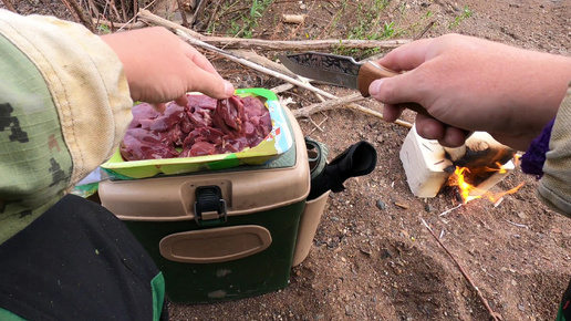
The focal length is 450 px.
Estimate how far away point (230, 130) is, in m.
0.606
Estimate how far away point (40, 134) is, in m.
0.337
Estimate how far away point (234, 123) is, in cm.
60.0
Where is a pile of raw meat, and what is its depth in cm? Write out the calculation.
Pixel: (196, 128)
Opposite edges: (123, 138), (270, 117)
Span in pixels = sqrt((270 - 123)**2 + (138 - 117)**2) = 148 px
Real span ~ 20.1 cm
Depth = focal length * real span / span in pixels = 450 * 20.1 / 148 = 61.1 cm
